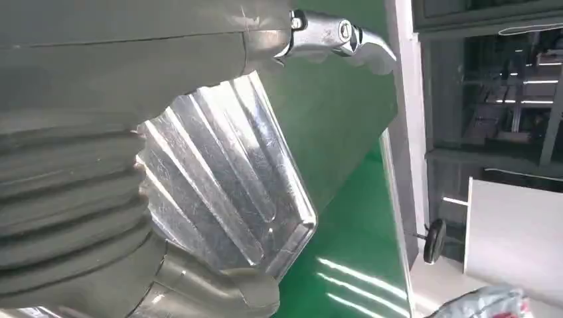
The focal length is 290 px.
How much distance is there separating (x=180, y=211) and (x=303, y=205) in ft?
0.519

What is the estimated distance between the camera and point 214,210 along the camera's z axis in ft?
0.888

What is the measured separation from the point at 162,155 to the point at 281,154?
129mm

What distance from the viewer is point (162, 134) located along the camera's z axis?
0.225 m

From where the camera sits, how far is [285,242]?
0.347 meters

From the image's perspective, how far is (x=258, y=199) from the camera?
1.021 ft

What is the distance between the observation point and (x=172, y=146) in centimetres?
23.2

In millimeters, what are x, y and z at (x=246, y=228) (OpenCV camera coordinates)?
(-42, 72, 303)

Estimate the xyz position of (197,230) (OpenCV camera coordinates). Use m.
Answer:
(-0.081, 0.064, 0.260)

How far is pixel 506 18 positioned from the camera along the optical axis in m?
1.802

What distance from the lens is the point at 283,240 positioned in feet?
1.137

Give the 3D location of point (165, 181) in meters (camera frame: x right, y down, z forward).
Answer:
(-0.099, 0.017, 0.232)

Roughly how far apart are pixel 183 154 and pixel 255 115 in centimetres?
8.3

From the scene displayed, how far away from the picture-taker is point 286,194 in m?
0.341

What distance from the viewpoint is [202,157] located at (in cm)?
25.4

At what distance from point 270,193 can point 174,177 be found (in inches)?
4.58
